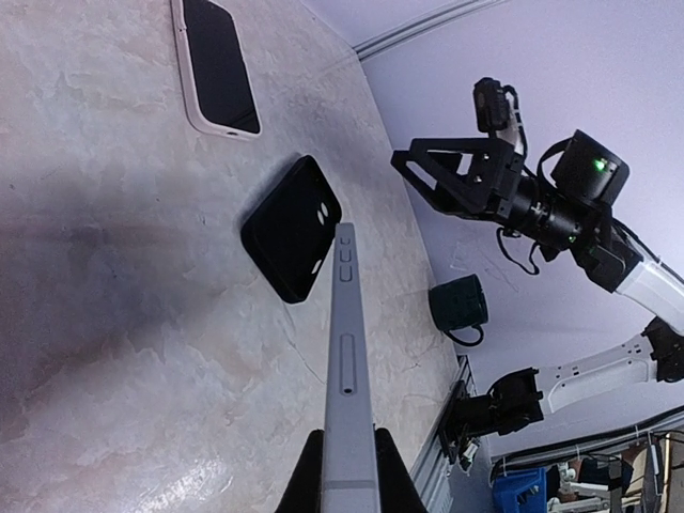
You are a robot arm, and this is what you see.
Where along the depth axis is the surface at (394, 390), counting from the camera?
Answer: around 413 millimetres
i need the depth for the surface at (472, 442)
Answer: around 601 millimetres
Distance of the surface at (593, 326) from the lens?
Answer: around 650 millimetres
How far does the camera sit from the surface at (547, 278)?
Answer: around 691 millimetres
distance the surface at (593, 326) and the surface at (646, 424)
Answer: around 284 millimetres
What is the distance between the surface at (169, 226) and the surface at (472, 442), measured point to point?
Answer: around 628 millimetres
